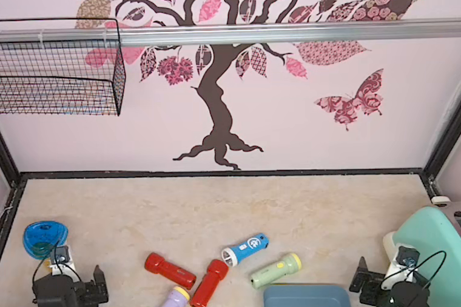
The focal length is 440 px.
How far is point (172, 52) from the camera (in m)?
1.01
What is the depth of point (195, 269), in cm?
103.3
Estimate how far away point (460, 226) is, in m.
0.89
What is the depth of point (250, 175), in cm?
123.7
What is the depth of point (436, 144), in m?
1.22
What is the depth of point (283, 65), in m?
1.04
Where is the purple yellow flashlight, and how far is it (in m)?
(179, 297), 0.952 m
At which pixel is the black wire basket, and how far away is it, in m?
(35, 67), 0.962 m
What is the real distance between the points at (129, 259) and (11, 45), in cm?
53.5
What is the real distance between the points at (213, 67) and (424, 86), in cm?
53.6
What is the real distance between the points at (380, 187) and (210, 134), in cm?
49.6
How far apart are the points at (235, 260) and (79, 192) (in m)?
0.49
